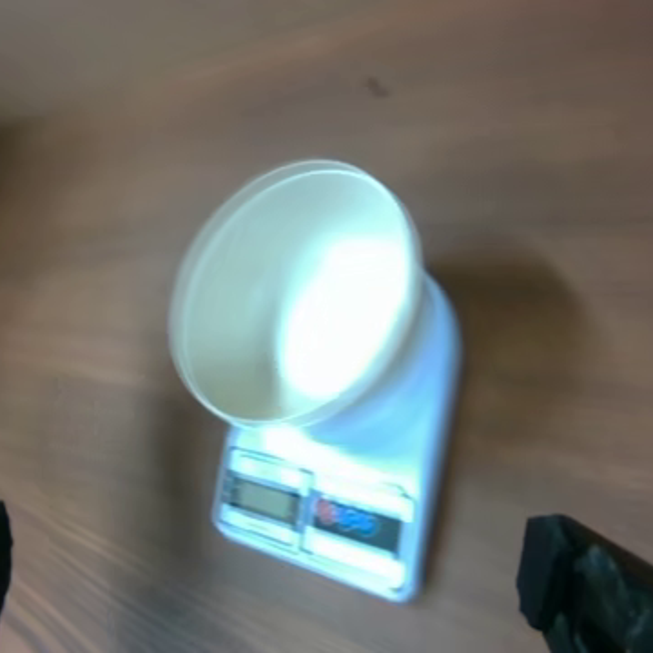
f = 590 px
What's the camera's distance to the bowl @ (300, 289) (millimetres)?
Maybe 422mm.
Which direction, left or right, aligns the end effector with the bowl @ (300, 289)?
Right, I think.
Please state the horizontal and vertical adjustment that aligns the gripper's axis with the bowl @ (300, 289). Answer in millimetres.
Go 16mm right and 80mm down.
